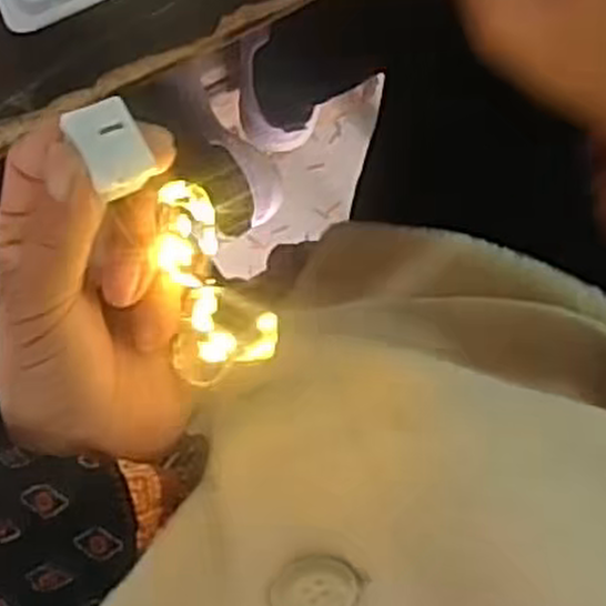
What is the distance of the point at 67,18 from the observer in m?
0.302

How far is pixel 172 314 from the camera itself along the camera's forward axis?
278mm

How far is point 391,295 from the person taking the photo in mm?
471

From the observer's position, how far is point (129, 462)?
0.920 feet

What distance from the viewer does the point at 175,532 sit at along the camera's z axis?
27.7 centimetres

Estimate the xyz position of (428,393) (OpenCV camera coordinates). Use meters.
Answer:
(0.038, 0.028, 0.289)

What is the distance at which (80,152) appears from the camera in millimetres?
235

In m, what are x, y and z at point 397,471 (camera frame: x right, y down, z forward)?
(0.025, 0.047, 0.255)

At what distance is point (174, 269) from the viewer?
26.1cm

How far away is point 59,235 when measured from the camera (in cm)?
24.6

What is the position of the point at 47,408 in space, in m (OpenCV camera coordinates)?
(-0.081, 0.033, 0.268)

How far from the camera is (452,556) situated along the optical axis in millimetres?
228
